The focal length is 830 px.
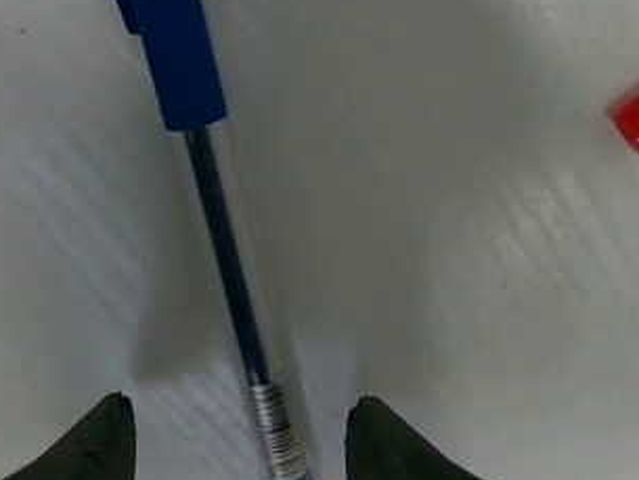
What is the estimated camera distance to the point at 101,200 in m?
0.141

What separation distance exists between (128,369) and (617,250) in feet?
0.292

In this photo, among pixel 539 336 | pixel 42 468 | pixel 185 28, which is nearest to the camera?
pixel 42 468

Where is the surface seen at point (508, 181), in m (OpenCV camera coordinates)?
(0.030, -0.009, 0.137)

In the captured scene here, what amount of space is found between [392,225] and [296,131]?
0.023 m

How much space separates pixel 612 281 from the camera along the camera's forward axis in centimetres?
14.3

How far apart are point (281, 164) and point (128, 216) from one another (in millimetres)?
28

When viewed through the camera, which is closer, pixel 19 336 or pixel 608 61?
pixel 608 61

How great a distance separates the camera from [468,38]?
13.0 centimetres

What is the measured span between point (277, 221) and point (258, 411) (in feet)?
0.120

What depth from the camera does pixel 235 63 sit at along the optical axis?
132 mm

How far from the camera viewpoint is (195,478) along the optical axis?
0.529 ft

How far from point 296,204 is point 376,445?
43mm

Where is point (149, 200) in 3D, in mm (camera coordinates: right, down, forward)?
(-29, -7, 141)

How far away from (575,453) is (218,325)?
7.1 centimetres

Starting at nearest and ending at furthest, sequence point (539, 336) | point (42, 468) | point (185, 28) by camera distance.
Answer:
point (42, 468), point (185, 28), point (539, 336)

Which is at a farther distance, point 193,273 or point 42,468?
point 193,273

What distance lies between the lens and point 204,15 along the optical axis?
0.414 ft

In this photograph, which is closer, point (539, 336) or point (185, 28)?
point (185, 28)

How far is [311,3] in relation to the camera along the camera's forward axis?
129 millimetres

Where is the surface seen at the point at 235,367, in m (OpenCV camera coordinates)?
(-0.016, 0.024, 0.152)

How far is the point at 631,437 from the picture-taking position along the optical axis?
15.4 centimetres

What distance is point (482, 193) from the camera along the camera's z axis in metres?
0.138
